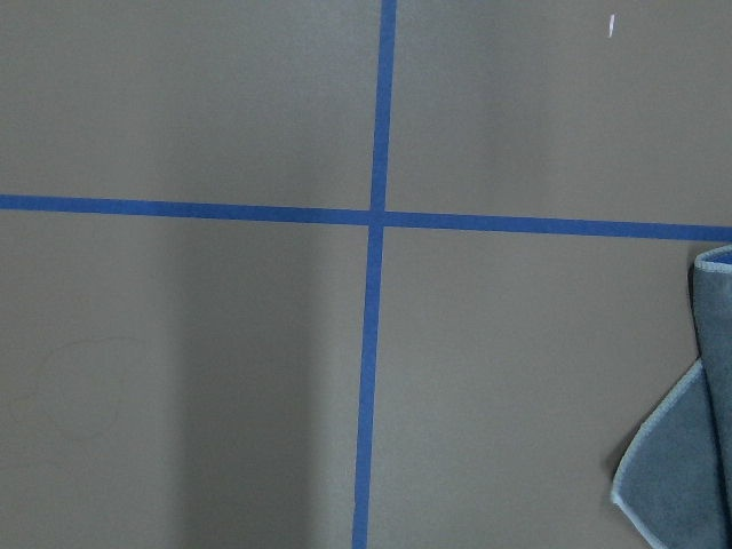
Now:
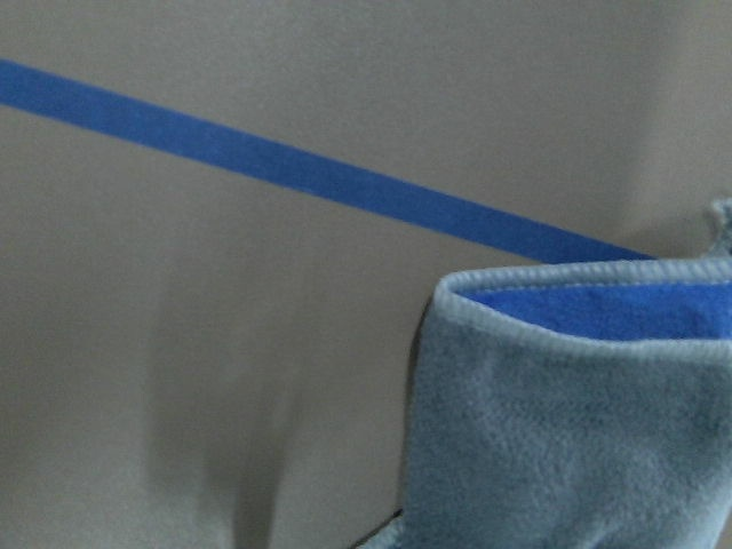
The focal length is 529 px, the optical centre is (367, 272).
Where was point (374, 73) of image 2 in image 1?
[645, 187]
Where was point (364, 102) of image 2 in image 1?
[643, 198]
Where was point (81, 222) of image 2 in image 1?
[549, 267]
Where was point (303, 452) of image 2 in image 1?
[649, 342]
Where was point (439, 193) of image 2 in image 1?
[681, 225]
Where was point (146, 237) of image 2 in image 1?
[573, 267]
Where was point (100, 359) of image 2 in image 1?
[564, 318]
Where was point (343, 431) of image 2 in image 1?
[664, 330]
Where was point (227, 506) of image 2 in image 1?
[623, 370]
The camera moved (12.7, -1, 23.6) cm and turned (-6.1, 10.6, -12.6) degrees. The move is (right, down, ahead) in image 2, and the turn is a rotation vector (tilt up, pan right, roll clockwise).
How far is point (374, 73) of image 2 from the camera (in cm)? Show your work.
Same point in image 1: (645, 187)
Lens distortion: small
With the camera's turn undone = (645, 187) rotated by (6.1, -10.6, 12.6) degrees = (551, 186)
Parallax in x = 551 - 374 = 177 px
Pixels from centre = 551 - 367 = 184 px
Depth = (focal length * move right - pixels from centre * move ahead) / parallax = (529 * 12.7 - 184 * 23.6) / 177 = (6718.3 - 4342.4) / 177 = 2375.9 / 177 = 13.4 cm
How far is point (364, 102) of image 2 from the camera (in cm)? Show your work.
Same point in image 1: (643, 198)
Lens distortion: small
With the camera's turn undone = (643, 198) rotated by (6.1, -10.6, 12.6) degrees = (546, 196)
Parallax in x = 546 - 364 = 182 px
Pixels from centre = 546 - 367 = 179 px
Depth = (focal length * move right - pixels from centre * move ahead) / parallax = (529 * 12.7 - 179 * 23.6) / 182 = (6718.3 - 4224.4) / 182 = 2493.9 / 182 = 13.7 cm
